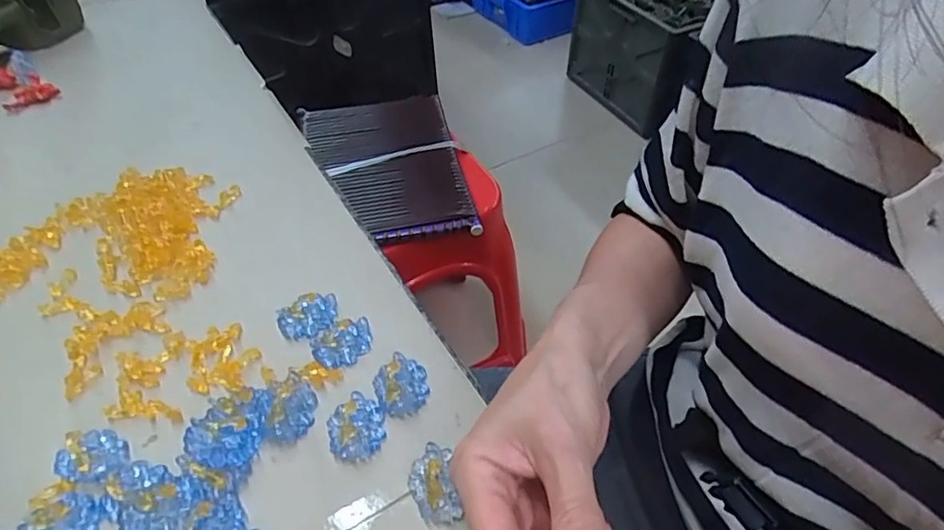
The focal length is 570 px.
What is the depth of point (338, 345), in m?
0.350
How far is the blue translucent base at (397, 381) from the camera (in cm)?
33.4
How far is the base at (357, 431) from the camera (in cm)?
31.6
